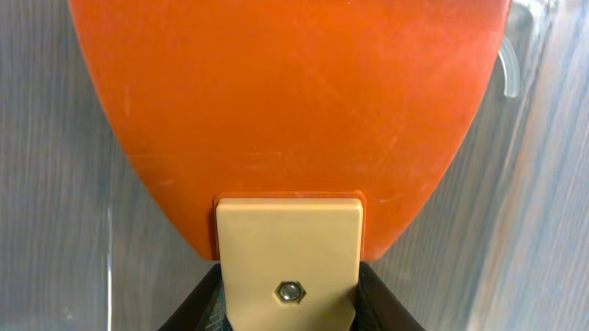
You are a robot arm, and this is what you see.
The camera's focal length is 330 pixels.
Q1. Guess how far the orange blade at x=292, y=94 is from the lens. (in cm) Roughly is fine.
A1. That's 7cm.

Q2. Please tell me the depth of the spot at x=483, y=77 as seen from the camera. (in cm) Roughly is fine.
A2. 7cm, roughly.

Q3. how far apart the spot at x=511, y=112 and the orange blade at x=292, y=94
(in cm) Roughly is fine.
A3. About 10cm apart.

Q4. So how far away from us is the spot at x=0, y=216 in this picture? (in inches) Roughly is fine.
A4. The spot at x=0, y=216 sits about 6in away.

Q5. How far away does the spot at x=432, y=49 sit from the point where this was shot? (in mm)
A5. Around 65mm.

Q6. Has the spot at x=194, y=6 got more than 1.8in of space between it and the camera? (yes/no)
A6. yes

